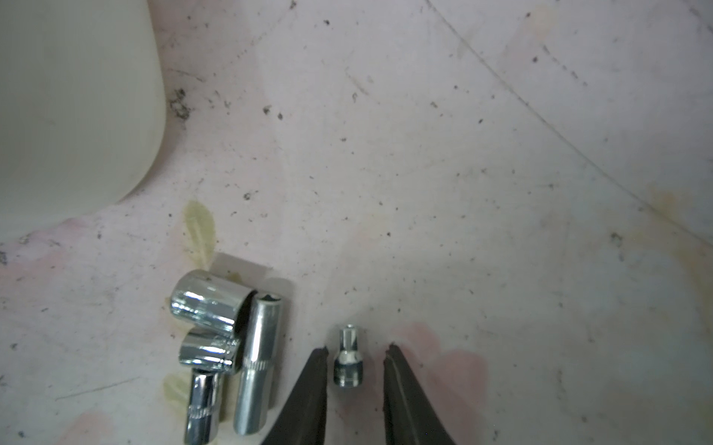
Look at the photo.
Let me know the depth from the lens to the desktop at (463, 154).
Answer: 98 millimetres
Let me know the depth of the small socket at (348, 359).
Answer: 97 millimetres
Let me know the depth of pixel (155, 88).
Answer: 93 millimetres
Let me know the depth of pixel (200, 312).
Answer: 90 millimetres
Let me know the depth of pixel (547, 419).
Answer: 95 millimetres
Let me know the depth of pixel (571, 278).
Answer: 95 millimetres
